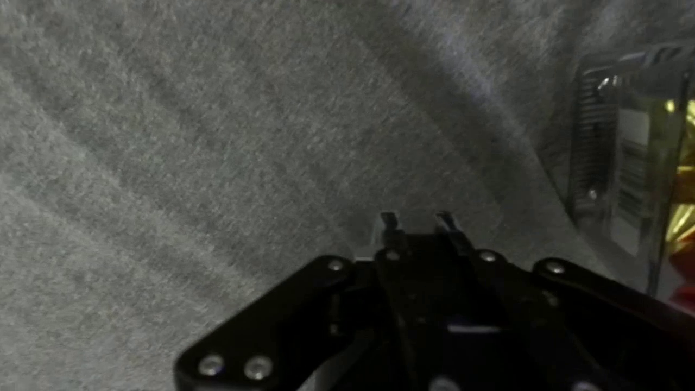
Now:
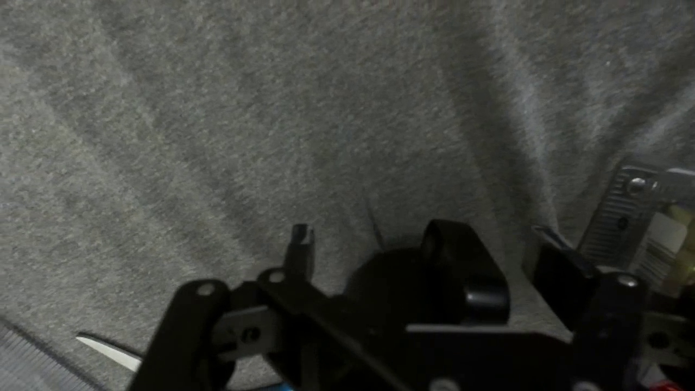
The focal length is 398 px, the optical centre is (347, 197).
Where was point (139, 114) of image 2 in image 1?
[106, 180]
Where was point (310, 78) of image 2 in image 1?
[241, 93]
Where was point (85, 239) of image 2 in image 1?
[103, 307]
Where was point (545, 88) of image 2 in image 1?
[472, 21]
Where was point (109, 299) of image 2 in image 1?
[144, 356]
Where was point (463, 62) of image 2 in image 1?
[380, 26]
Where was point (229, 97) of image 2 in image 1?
[177, 136]
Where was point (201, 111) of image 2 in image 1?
[158, 157]
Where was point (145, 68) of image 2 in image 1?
[95, 136]
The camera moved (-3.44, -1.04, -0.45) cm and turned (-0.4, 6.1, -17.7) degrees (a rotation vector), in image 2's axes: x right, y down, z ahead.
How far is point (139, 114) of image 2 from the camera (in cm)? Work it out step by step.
In image 1: (106, 180)
Lens distortion: small
Corrected for the turn = (106, 180) rotated by (0.4, -6.1, 17.7) degrees = (63, 91)
Parallax in x = 63 - 139 = -76 px
Pixels from centre = 63 - 347 = -284 px
Depth = (focal length × move right - pixels from centre × move ahead) / parallax = (398 × (-3.44) - (-284) × (-0.45)) / (-76) = (-1369.12 - 127.8) / (-76) = -1496.92 / (-76) = 19.7 cm
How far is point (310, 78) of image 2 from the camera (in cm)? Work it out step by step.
In image 1: (241, 93)
Lens distortion: small
Corrected for the turn = (241, 93) rotated by (0.4, -6.1, 17.7) degrees = (233, 52)
Parallax in x = 233 - 310 = -77 px
Pixels from centre = 233 - 347 = -114 px
Depth = (focal length × move right - pixels from centre × move ahead) / parallax = (398 × (-3.44) - (-114) × (-0.45)) / (-77) = (-1369.12 - 51.3) / (-77) = -1420.42 / (-77) = 18.4 cm
